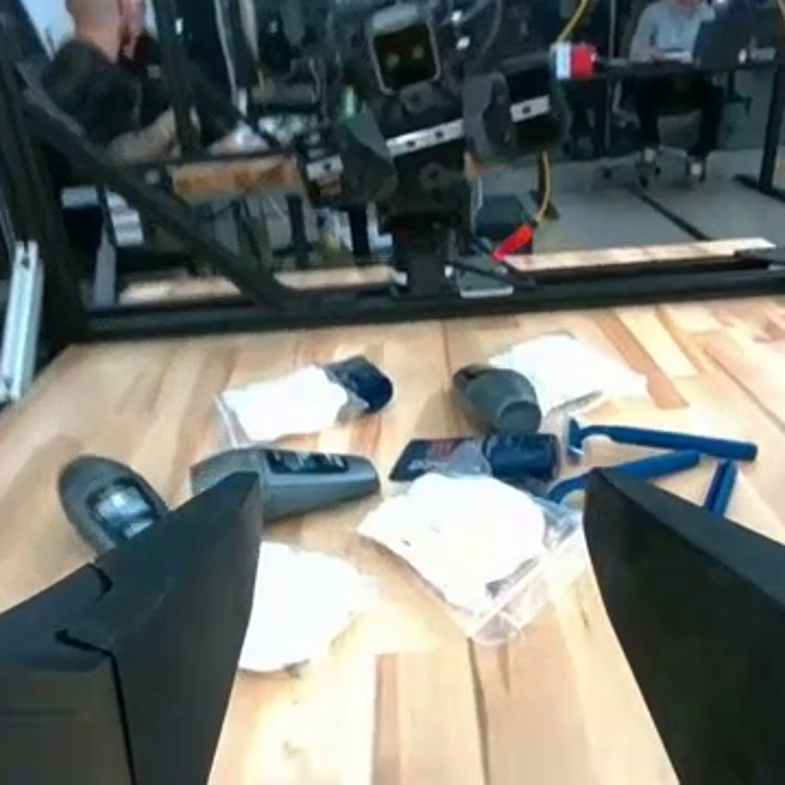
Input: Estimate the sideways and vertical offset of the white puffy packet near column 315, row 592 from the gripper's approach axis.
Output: left by 4.0 cm, down by 17.3 cm
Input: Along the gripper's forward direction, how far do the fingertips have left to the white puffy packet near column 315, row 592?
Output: 21.2 cm
